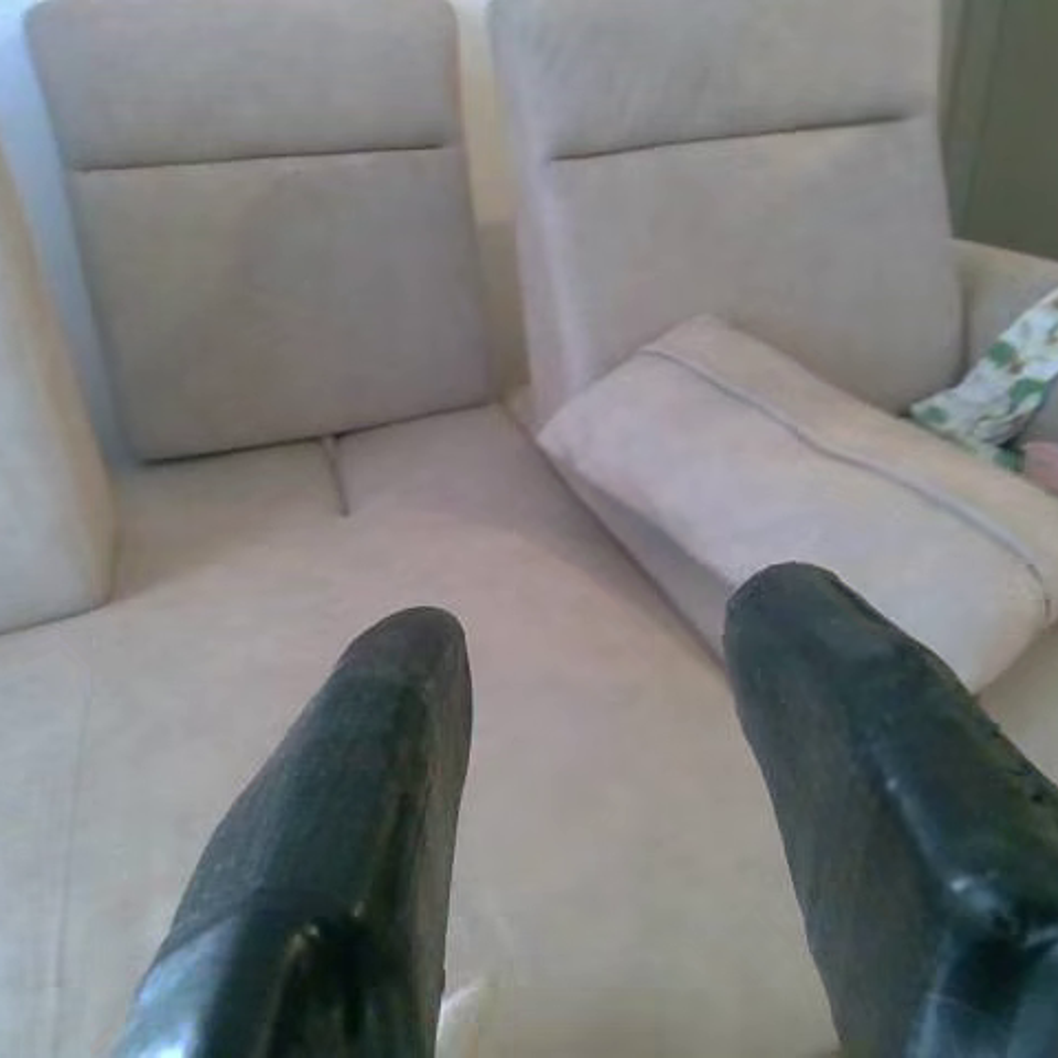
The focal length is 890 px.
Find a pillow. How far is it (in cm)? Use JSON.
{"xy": [757, 463], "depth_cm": 86.1}
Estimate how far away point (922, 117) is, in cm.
115.2
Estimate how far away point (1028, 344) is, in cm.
111.6
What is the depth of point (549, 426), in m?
1.023
